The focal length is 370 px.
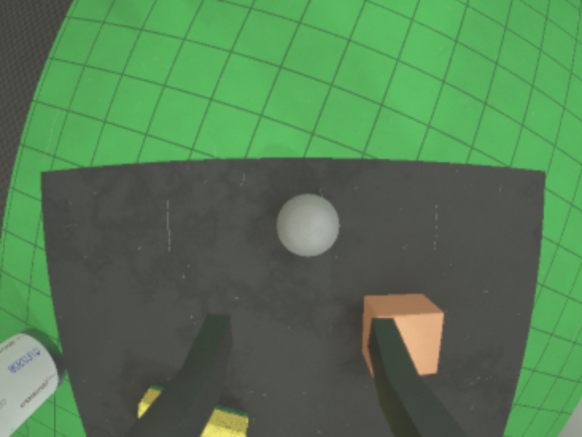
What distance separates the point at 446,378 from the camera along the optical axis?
26.6 cm

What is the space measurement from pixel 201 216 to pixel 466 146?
20.1 cm

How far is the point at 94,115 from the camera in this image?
0.814 ft

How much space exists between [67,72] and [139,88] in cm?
7.2

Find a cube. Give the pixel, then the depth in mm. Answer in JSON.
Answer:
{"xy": [412, 326], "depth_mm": 215}

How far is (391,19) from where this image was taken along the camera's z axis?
241 millimetres

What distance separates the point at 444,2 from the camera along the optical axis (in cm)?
23.9

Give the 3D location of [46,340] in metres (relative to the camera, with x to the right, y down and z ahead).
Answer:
(-0.215, 0.102, 0.259)

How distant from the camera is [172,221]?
25.5 cm

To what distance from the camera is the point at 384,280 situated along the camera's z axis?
25.8 cm

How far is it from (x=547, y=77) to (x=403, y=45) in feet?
0.44

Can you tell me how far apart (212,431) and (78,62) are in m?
0.30

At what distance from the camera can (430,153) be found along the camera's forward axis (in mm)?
250

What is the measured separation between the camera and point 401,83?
0.806 ft

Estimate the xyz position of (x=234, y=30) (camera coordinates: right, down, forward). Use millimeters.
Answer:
(-42, -137, 243)

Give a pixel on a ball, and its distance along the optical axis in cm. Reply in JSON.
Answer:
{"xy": [307, 224], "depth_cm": 21.5}
